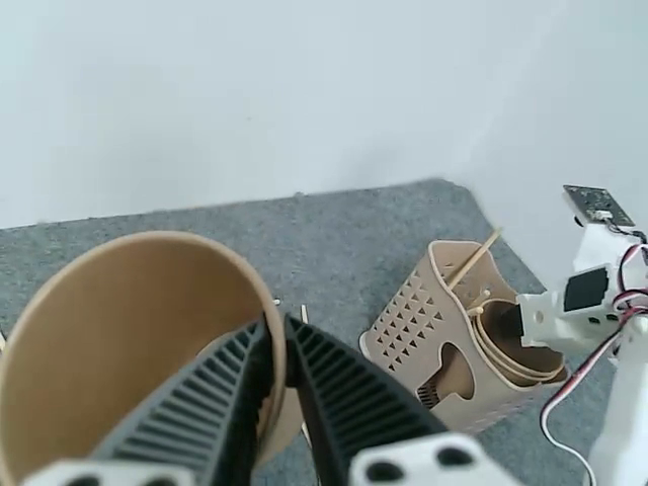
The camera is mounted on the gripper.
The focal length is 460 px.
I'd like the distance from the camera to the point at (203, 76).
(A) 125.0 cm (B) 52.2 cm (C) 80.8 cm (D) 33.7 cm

B

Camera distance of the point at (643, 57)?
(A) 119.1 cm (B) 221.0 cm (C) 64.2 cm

C

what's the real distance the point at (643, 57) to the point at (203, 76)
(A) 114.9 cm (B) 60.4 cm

B

